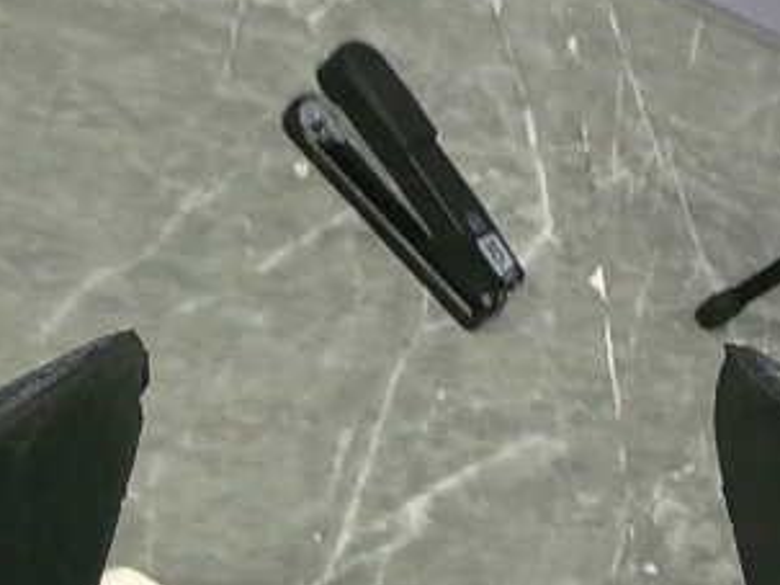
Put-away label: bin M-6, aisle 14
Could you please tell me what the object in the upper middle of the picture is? A black stapler
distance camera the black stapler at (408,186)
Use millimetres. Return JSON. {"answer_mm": 492}
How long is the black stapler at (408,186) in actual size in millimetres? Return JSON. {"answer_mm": 142}
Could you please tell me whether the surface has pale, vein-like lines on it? Yes, the surface has pale, vein-like lines.
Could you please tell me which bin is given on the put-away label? Bin M-6
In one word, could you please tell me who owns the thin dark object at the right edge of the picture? Unknown
